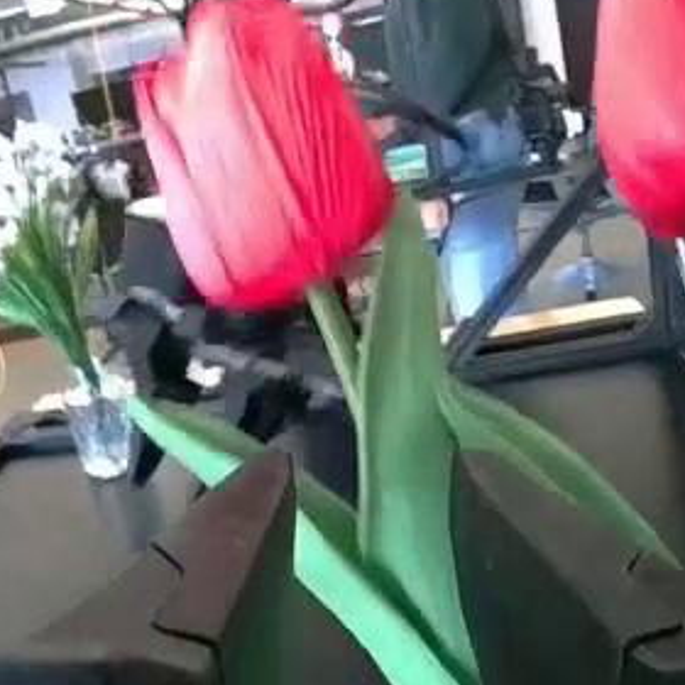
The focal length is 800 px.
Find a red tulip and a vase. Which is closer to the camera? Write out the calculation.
Red tulip: pixel (262, 199), depth ≈ 11.0 cm
Vase: pixel (94, 404), depth ≈ 76.3 cm
Depths: 11.0 < 76.3
Closer: red tulip
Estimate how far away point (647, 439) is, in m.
0.623
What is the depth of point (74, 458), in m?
0.848
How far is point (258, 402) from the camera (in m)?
0.410
